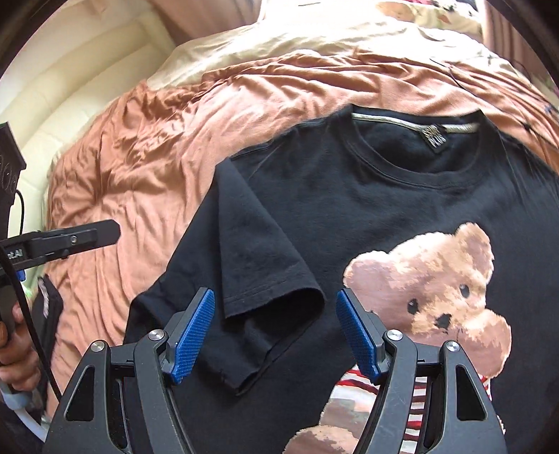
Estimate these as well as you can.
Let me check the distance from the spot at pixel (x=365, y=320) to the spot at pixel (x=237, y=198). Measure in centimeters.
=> 18.7 cm
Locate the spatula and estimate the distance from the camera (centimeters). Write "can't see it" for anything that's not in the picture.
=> can't see it
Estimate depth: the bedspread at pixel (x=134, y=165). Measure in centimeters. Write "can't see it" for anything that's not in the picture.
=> 46.3 cm
